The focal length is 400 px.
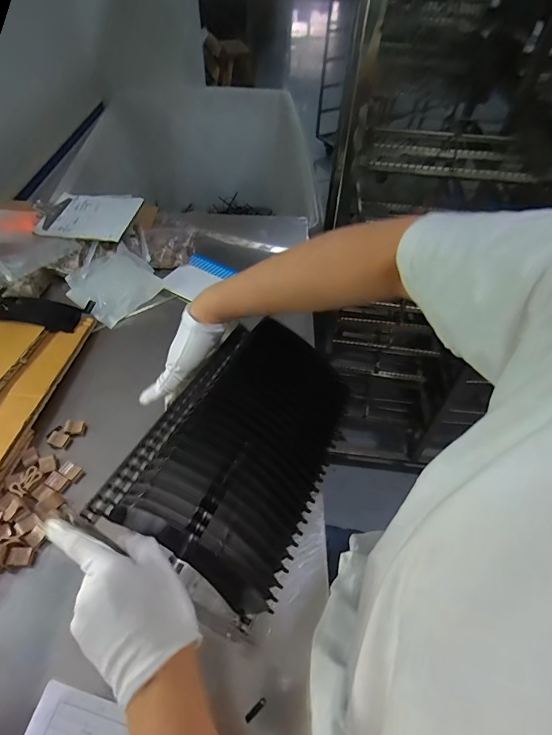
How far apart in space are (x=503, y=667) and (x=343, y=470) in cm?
131.9

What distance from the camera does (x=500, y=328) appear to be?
0.948 feet

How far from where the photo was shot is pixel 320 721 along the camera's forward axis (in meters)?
0.369

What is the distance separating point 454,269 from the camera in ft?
1.027

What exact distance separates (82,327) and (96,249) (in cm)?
22.8

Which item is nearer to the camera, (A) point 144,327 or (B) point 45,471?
(B) point 45,471

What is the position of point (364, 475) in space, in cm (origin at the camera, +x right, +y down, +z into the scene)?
(32.3, 39.7, 147.5)

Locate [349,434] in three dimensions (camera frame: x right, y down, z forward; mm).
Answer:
(279, 255, 1531)

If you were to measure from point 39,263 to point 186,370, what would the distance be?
0.573m

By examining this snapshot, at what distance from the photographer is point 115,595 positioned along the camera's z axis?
0.970 ft

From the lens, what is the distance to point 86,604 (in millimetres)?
298

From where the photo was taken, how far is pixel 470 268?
301mm

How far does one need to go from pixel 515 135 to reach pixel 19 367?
946mm

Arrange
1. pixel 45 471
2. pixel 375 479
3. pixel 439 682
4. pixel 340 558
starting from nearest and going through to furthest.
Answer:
pixel 439 682, pixel 340 558, pixel 45 471, pixel 375 479

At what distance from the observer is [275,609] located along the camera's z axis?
57.2 centimetres

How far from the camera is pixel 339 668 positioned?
368 millimetres

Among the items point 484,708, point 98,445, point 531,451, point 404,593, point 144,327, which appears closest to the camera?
point 484,708

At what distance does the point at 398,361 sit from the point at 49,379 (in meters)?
0.939

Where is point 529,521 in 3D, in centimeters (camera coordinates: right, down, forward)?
(13.1, 8.0, 20.9)

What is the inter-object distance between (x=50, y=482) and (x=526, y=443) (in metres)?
0.574

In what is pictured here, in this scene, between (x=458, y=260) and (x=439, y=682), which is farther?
(x=458, y=260)

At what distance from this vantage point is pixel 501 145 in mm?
743

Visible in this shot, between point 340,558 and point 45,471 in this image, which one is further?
point 45,471
